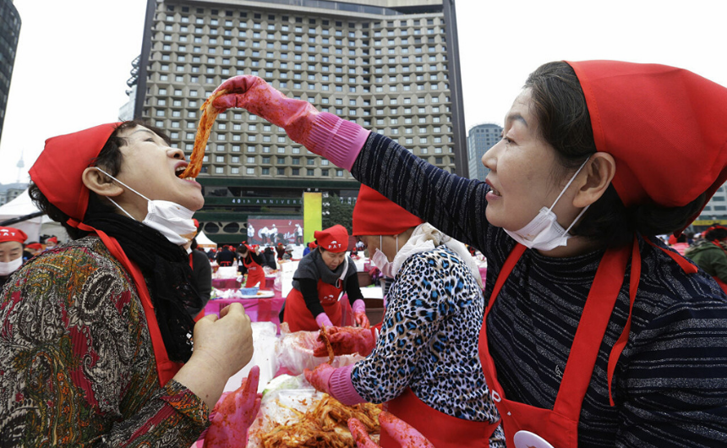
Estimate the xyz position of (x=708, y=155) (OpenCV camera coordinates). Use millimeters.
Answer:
(755, -149, 737)

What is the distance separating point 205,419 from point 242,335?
0.29 meters

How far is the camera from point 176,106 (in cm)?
5478

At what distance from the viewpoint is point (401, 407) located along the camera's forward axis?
1.64 metres

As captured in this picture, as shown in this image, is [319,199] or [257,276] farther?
[319,199]

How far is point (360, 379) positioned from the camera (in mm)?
1523

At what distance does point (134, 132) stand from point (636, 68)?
1.84 m

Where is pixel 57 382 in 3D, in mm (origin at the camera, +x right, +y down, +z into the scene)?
(-812, 420, 893)

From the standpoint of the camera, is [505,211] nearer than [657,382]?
No

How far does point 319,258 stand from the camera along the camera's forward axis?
4.20 m

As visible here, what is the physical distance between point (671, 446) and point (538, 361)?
340 millimetres

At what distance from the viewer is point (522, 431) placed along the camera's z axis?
3.23 feet

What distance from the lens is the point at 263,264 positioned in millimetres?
13055

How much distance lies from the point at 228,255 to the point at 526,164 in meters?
13.2

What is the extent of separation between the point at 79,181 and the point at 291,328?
3.19 meters

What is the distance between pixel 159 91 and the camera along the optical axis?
5434cm

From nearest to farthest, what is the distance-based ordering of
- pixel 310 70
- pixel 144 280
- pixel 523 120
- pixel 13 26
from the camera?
pixel 523 120
pixel 144 280
pixel 13 26
pixel 310 70

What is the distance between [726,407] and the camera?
0.67 m

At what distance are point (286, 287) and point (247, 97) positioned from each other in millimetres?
5159

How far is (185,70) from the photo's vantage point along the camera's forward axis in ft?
184

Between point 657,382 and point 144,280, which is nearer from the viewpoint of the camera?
point 657,382

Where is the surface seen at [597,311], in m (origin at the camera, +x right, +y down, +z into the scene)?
(0.62, 0.23, 0.90)

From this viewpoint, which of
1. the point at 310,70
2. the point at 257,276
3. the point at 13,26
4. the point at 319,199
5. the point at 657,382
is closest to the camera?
the point at 657,382
